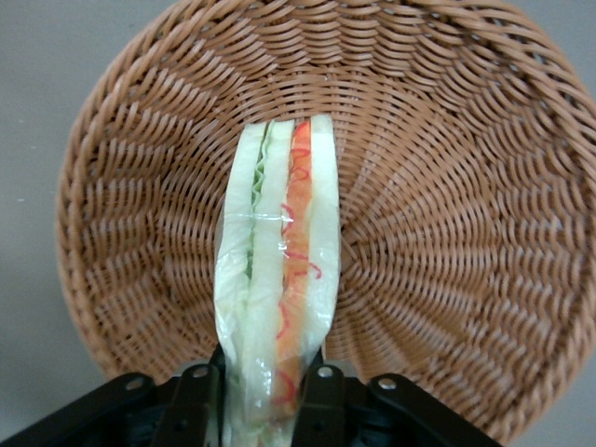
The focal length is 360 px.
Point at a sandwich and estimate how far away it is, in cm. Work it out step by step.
Location: (278, 270)
Opposite edges: (214, 280), (338, 280)
Size in pixels = 338 − 214 = 124 px
True size ≈ 4.7 cm
Distance from the camera = focal length × true size / size in pixels = 360 × 4.7 / 124 = 13.6 cm
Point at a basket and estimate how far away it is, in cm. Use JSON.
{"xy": [447, 233], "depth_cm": 21.6}
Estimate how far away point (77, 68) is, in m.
0.222
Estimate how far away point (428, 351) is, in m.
0.240
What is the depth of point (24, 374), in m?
0.279
